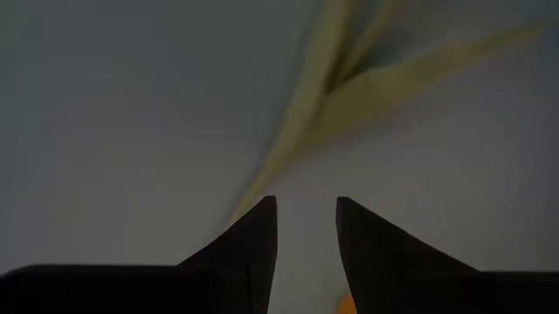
- checking depth order, point (403, 102) or point (459, 247) nearer the camera?
= point (403, 102)
- For this image, determine the depth of the stem seen at (297, 131). [m] Leave out the unit.
= 0.134
- Which would the camera see as farther away: point (311, 232) or point (244, 167)?
= point (311, 232)
- Please report the distance between the lens and point (447, 59). [m] Leave out the unit.
= 0.123
- How far is it from the stem seen at (297, 131) over to point (447, 59) in m? Leave out the unit.
= 0.073
- Estimate the camera's range to point (231, 64). [m] Leave out the unit.
= 0.118
- I want to know how far point (53, 24) is from the camera. [m] Leave out the unit.
= 0.105
